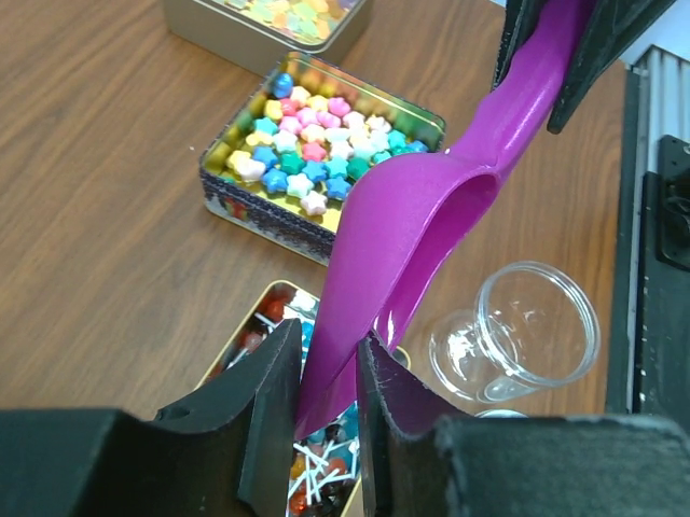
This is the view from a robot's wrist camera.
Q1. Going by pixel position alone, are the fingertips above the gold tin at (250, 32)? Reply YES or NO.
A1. NO.

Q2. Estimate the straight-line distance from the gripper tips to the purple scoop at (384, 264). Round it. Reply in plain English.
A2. The distance from the fingertips to the purple scoop at (384, 264) is 4 centimeters.

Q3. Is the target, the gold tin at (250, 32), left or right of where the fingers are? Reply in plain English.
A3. Measured against the claw, the gold tin at (250, 32) lies left.

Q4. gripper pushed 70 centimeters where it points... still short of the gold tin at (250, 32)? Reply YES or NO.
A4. NO

